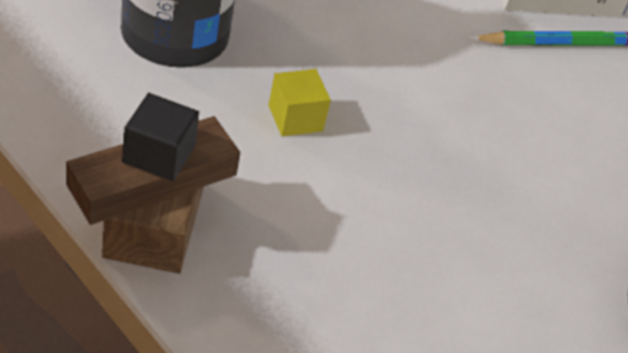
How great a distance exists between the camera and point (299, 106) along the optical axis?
61.8cm

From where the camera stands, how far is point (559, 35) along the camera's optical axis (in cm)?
72.3

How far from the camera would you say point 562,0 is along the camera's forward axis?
74.5 cm

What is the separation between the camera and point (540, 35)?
28.34 inches

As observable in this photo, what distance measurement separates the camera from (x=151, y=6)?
2.053 ft

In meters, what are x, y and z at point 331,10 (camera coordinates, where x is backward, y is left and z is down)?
(-0.715, -0.011, -0.106)

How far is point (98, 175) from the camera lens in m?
0.524

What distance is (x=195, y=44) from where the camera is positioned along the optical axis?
2.119 feet

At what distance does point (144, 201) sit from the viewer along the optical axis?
0.535m

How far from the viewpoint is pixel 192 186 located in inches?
21.59
